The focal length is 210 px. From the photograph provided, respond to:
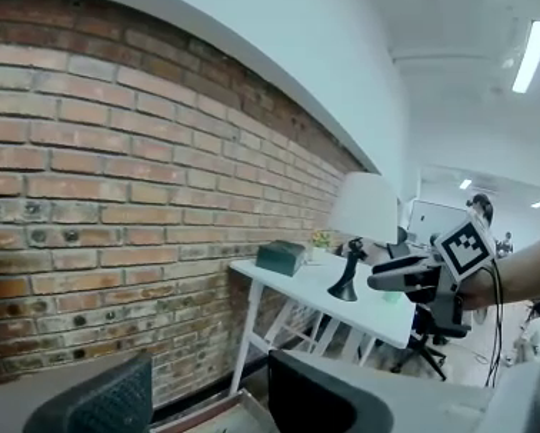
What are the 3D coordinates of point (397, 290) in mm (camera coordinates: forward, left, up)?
(324, -208, -110)

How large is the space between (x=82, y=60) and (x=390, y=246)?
6.781ft

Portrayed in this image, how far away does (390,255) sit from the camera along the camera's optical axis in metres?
1.70

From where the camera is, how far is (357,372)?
0.221 ft

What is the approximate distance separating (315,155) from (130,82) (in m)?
0.96

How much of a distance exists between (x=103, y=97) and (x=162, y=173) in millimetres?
248

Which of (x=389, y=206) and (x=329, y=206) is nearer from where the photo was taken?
(x=389, y=206)

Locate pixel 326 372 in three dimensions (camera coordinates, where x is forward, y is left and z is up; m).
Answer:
(0.068, -0.023, -0.055)

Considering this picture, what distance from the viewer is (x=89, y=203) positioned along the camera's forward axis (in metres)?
0.40

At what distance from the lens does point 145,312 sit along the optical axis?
54.7cm

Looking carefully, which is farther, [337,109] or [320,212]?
[320,212]

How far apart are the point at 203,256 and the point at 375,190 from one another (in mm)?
563

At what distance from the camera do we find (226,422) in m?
0.48

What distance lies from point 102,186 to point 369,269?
1.23 m

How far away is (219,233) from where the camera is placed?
748 millimetres

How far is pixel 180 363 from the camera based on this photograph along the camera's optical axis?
2.268 feet

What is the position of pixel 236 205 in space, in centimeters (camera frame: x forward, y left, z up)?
(79.4, 12.1, 4.3)

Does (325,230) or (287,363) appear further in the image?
(325,230)

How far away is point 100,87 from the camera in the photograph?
15.05 inches

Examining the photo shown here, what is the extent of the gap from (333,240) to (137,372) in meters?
1.68

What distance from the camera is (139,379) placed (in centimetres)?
5.9

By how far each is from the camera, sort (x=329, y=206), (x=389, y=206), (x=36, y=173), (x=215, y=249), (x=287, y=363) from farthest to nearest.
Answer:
(x=329, y=206) > (x=215, y=249) > (x=389, y=206) > (x=36, y=173) > (x=287, y=363)

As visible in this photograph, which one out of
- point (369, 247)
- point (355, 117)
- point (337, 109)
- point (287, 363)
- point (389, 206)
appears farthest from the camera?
point (369, 247)
